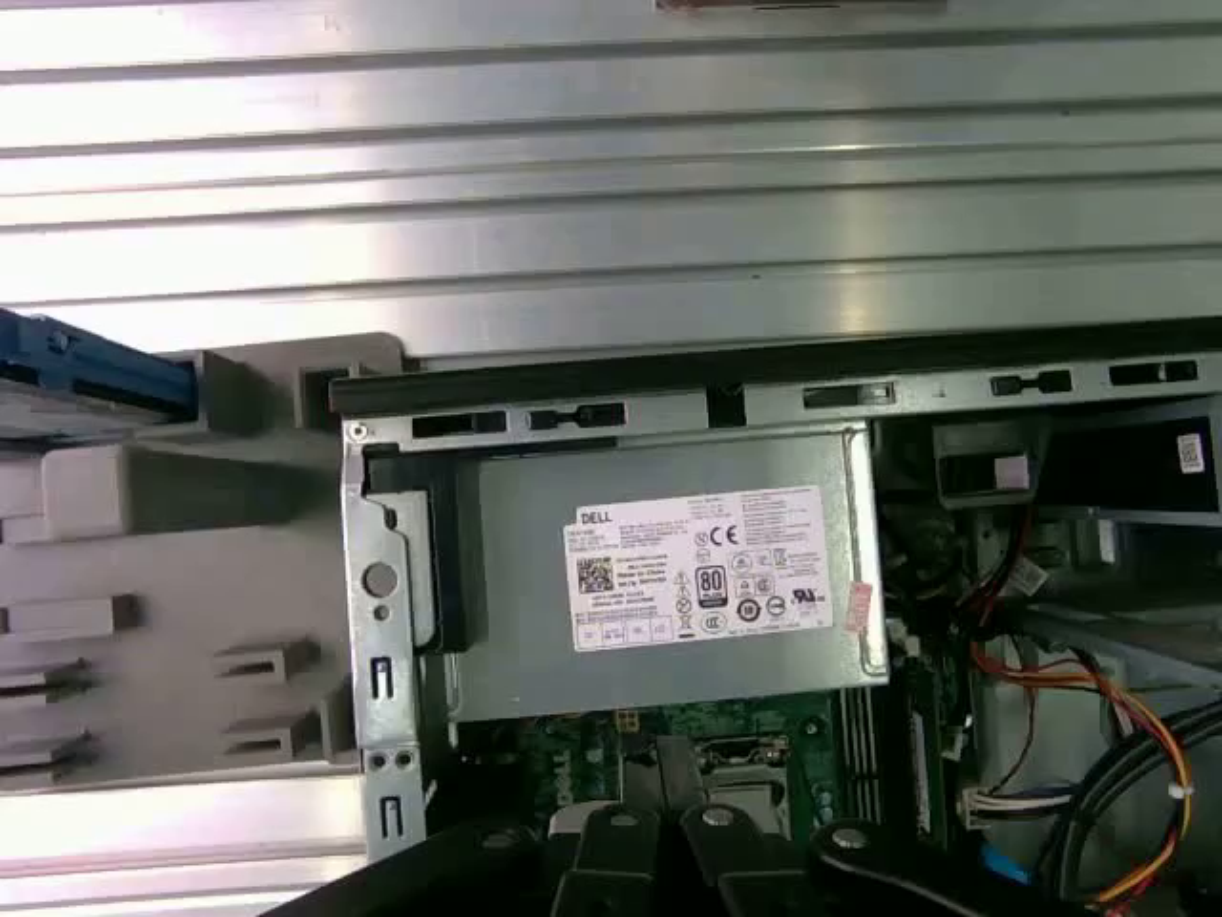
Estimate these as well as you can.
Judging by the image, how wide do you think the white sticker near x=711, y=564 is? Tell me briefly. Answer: A gripper closing on the white sticker near x=711, y=564 needs an opening of about 0.042 m.
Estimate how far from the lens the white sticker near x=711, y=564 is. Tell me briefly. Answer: The depth of the white sticker near x=711, y=564 is 0.223 m.
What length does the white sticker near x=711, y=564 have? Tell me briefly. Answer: The longest visible dimension of the white sticker near x=711, y=564 is 0.077 m.
